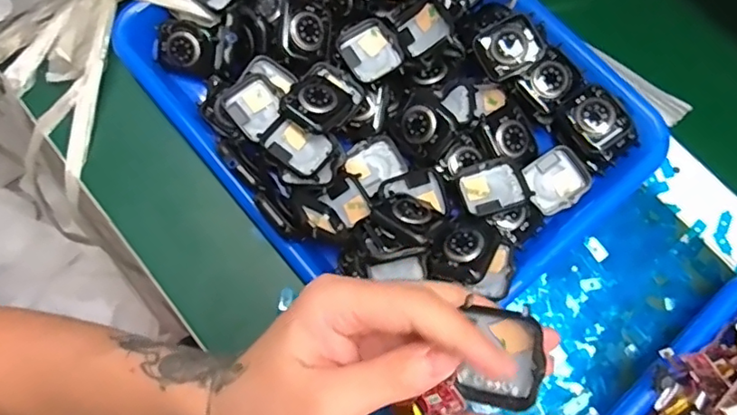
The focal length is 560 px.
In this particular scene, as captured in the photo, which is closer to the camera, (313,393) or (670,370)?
(313,393)

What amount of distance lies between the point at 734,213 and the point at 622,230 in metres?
0.078

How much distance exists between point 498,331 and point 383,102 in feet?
0.653

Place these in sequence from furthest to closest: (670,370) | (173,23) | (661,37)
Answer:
(661,37) > (173,23) > (670,370)

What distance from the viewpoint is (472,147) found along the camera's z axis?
1.238ft

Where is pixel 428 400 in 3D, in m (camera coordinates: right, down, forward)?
(0.027, 0.087, 0.251)

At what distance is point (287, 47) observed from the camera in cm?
37.4

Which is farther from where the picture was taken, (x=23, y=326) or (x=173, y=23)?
(x=173, y=23)

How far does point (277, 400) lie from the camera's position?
0.230 m

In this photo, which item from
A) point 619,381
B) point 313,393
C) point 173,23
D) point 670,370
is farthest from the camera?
point 173,23

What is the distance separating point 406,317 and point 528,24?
24.1 cm

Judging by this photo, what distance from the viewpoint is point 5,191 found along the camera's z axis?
109.6 centimetres

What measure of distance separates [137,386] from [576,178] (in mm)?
297

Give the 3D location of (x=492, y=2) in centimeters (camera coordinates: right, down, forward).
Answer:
(8.9, -14.6, 39.9)

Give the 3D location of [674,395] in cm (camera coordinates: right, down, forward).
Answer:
(17.4, 10.7, 31.7)

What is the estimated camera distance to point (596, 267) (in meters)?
0.374

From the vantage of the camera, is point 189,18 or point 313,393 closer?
point 313,393

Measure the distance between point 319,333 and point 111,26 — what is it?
31.0 centimetres

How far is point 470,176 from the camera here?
0.371 metres

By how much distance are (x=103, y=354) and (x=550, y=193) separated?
0.289 m

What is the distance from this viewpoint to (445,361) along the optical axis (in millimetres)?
230

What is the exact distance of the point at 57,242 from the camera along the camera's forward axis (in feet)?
3.437

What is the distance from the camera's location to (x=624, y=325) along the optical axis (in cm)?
36.5
